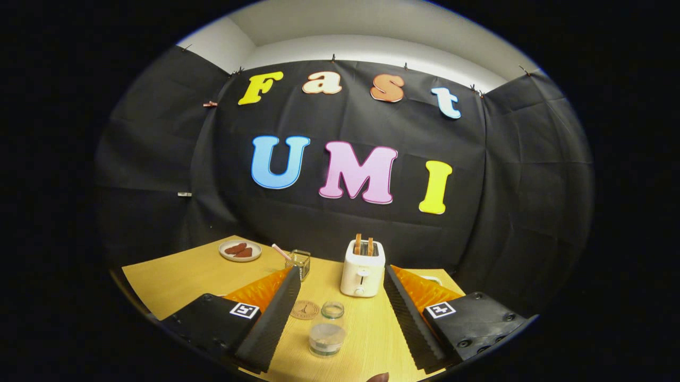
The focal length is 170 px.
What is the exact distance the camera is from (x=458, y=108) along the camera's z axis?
731 mm

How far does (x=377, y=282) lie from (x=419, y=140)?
0.735 m

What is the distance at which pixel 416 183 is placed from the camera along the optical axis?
2.508 ft

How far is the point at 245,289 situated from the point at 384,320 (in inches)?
16.90

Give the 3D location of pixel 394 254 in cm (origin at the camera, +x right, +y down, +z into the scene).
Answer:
(24.4, 31.7, 78.0)

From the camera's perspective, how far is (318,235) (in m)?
0.814

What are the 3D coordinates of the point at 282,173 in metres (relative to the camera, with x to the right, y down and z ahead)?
(-0.309, -0.142, 0.828)

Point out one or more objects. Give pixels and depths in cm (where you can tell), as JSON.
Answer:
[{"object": "plate", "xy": [240, 250], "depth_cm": 63.8}, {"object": "clear container", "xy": [326, 339]}, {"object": "round brown coaster", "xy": [304, 309], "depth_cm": 33.0}, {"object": "smaller clear glass", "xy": [332, 309]}, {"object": "white toaster", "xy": [362, 268], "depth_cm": 43.9}, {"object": "wire basket", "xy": [300, 262]}]

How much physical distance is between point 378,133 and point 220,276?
954 millimetres

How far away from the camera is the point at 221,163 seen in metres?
0.882

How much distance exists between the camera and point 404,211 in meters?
0.771

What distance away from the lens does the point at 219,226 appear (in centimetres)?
91.4

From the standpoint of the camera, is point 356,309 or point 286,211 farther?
point 286,211

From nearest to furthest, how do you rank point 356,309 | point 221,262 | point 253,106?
point 356,309, point 221,262, point 253,106

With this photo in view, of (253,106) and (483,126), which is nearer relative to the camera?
(483,126)

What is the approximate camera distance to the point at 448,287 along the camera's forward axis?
0.481 metres

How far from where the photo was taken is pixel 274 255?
692 mm

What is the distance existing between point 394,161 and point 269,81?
1030 mm
